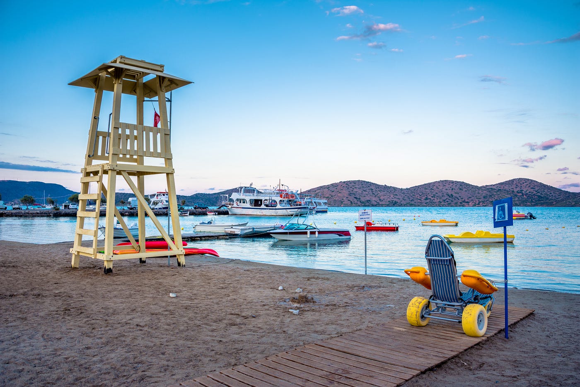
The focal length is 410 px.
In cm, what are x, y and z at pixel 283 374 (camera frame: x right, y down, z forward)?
(-6, 168, 378)

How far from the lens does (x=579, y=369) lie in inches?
168

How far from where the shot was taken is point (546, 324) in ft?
19.8

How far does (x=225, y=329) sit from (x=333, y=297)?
3024mm

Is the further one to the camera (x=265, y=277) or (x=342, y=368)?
(x=265, y=277)

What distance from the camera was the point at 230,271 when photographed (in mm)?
11547

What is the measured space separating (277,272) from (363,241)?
21.8 m

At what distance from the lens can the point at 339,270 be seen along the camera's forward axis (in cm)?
1669

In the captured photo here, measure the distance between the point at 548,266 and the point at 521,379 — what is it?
18.3 metres

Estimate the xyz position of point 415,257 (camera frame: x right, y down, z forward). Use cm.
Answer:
(678, 344, 2194)

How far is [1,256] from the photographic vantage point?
45.5ft

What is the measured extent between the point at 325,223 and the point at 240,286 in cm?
6949

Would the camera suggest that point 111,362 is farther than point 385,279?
No

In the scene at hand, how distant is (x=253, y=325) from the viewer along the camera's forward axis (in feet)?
19.3

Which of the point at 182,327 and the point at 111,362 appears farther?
the point at 182,327

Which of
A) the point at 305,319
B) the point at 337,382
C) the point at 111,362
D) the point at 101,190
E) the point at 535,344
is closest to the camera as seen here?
the point at 337,382

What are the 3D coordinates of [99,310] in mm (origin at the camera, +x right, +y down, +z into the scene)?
(-3057, 1872, 6516)

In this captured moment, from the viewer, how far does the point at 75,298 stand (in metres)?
7.43

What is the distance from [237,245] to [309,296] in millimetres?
19789

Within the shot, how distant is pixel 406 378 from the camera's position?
3658 millimetres

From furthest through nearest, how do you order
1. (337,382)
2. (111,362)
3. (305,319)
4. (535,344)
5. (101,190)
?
(101,190) → (305,319) → (535,344) → (111,362) → (337,382)

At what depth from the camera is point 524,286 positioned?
533 inches

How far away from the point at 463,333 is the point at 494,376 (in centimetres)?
115
